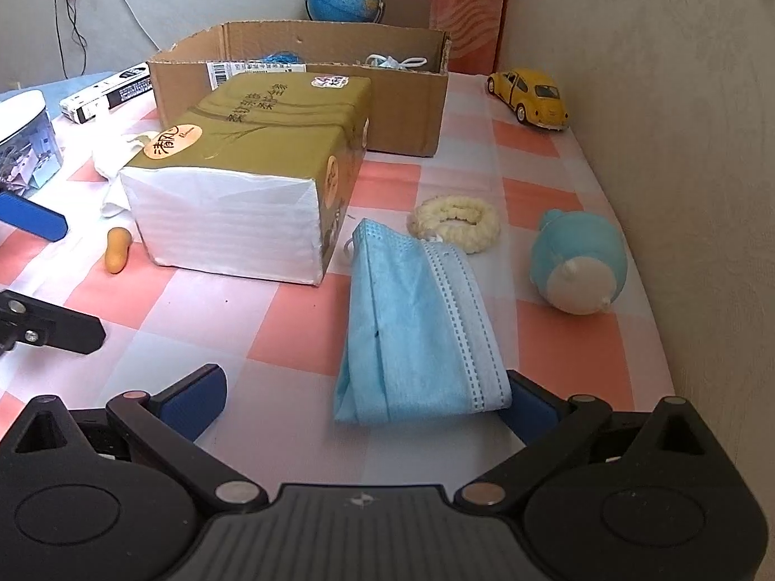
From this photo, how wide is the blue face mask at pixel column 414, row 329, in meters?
0.052m
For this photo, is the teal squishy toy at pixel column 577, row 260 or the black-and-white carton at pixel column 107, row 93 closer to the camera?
The teal squishy toy
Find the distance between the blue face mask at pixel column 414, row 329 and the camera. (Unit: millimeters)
141mm
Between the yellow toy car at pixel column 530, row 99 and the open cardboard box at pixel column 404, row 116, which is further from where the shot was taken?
The yellow toy car
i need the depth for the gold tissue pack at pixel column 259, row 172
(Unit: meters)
0.155m
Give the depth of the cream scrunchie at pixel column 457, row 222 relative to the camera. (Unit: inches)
8.6in
